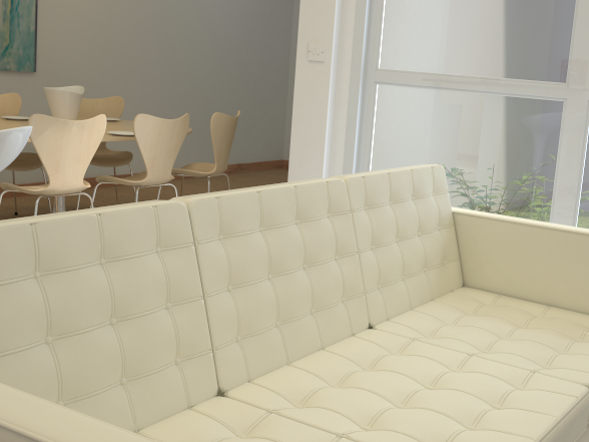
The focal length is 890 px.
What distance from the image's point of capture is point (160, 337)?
6.85 ft

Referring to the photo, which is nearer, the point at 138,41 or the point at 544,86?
the point at 544,86

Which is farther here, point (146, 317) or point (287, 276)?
point (287, 276)

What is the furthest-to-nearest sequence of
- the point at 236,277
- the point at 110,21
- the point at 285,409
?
the point at 110,21, the point at 236,277, the point at 285,409

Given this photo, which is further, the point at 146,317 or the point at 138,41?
the point at 138,41

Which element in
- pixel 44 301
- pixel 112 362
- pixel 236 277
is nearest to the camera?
pixel 44 301

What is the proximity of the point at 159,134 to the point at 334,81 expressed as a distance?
3.71ft

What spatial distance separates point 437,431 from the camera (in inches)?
83.4

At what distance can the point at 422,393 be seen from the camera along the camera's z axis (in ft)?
7.74

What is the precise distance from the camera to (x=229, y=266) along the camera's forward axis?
2329 mm

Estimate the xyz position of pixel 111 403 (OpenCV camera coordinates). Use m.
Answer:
(-0.40, 0.39, 1.94)

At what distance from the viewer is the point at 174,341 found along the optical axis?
2.13 m

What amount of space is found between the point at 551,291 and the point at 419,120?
2.09m

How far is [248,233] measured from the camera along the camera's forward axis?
95.1 inches

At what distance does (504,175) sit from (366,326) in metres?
2.39

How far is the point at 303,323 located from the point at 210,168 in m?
4.09

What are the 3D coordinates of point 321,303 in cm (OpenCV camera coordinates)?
(8, 25, 267)

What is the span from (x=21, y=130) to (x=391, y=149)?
292 cm

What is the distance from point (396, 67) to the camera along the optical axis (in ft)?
17.3

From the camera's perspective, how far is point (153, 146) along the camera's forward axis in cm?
553

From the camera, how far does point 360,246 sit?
9.48ft

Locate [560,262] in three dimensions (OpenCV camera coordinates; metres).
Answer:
(1.00, 0.15, 3.30)

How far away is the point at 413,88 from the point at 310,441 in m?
3.52
